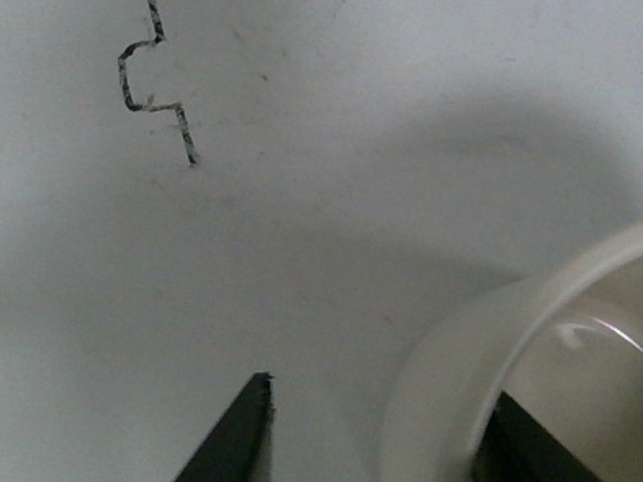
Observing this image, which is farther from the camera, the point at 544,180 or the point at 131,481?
the point at 544,180

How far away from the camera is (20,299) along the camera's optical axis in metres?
0.166

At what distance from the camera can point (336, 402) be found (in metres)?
0.167

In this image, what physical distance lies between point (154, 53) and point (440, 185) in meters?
0.087

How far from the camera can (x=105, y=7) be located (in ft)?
0.595

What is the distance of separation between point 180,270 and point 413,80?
3.25 inches

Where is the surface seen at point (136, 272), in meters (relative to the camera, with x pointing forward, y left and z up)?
(0.169, 0.048, -0.008)

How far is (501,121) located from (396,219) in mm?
41

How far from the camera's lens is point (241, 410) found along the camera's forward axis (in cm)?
8.7

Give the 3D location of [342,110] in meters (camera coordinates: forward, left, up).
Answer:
(0.180, -0.006, 0.036)

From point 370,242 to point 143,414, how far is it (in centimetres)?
7.3

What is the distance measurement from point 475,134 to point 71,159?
4.34 inches

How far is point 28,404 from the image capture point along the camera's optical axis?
6.38 inches

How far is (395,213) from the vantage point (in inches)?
6.94

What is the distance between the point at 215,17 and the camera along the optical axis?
18.3cm

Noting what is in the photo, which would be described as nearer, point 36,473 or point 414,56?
point 36,473

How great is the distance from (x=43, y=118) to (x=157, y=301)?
2.35 inches

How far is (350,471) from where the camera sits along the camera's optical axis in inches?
6.47

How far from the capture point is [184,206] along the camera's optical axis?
0.568ft

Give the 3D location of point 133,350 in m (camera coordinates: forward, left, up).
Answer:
(0.166, 0.048, -0.028)
